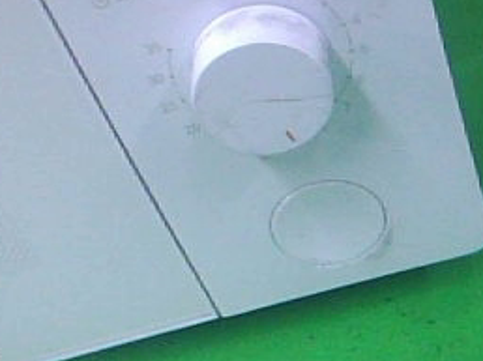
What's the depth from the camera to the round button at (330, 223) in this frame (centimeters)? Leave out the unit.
28.6
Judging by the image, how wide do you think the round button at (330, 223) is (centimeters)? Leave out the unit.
3.6
